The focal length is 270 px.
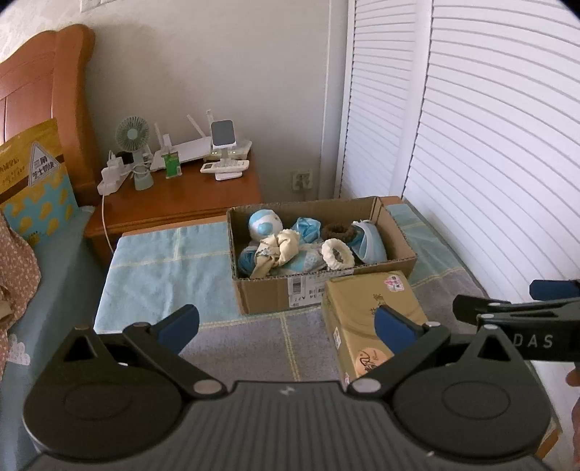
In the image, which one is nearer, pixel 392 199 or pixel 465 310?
pixel 465 310

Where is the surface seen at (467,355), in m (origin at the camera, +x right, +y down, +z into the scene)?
(0.055, 0.034, 0.063)

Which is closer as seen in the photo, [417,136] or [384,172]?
[417,136]

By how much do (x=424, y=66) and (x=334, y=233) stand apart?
38.1 cm

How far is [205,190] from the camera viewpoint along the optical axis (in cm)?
67.3

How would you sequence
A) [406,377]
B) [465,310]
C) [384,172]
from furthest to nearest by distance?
1. [384,172]
2. [465,310]
3. [406,377]

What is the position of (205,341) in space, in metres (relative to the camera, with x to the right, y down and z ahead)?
(-0.096, 0.117, 0.294)

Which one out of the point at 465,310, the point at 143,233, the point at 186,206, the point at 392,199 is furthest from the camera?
the point at 186,206

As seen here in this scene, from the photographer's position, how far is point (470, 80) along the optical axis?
0.295 m

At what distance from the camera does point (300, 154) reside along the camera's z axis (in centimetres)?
101.0

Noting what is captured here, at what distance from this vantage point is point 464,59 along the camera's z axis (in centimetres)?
28.7

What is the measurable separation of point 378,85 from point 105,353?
789 millimetres

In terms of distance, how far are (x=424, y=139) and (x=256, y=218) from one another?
371 millimetres

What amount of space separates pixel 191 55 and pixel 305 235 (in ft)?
2.476

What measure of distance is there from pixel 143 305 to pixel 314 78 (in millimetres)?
883

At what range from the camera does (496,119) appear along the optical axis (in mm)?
273

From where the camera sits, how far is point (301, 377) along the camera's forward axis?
0.263 meters

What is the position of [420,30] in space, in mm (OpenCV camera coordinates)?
(255, -408, 346)

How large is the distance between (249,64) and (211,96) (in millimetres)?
170

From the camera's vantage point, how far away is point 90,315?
1.786 ft

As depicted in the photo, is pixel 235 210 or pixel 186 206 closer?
pixel 235 210

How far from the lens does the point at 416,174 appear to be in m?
0.507

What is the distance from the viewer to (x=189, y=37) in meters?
0.640
